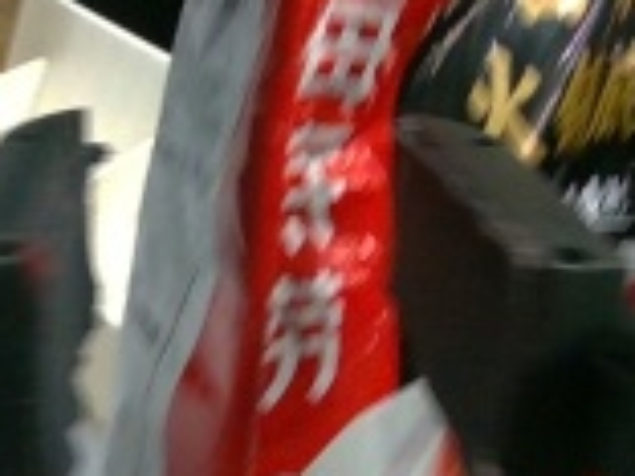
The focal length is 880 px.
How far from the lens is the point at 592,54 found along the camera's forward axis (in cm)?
16.0

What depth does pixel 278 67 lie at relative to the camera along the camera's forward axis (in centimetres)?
11.9

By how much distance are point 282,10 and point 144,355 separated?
5.7cm

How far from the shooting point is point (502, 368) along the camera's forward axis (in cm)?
7.9

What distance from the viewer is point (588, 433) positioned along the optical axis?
82 millimetres

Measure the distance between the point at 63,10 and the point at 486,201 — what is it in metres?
0.356

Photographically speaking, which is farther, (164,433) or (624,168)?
(624,168)

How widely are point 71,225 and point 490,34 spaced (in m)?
0.082

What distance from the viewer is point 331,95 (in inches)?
4.93

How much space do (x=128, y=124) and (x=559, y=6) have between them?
0.290 metres

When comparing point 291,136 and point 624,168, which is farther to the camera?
point 624,168

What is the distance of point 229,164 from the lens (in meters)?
0.122

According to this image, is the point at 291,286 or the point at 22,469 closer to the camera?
the point at 22,469

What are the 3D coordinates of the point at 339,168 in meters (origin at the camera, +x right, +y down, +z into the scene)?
(0.003, -0.010, 0.128)

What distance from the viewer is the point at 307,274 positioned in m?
0.128

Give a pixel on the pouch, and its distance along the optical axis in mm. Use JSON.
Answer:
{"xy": [319, 79], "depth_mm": 123}

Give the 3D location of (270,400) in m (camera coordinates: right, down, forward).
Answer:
(-0.007, 0.023, 0.130)

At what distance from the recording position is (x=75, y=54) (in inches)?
15.85
